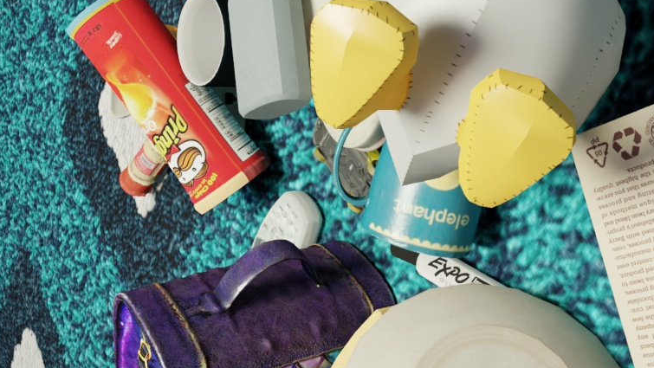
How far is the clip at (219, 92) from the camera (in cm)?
83.7
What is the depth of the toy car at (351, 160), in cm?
67.3
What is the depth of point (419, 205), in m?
0.524
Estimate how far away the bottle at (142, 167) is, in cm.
95.0
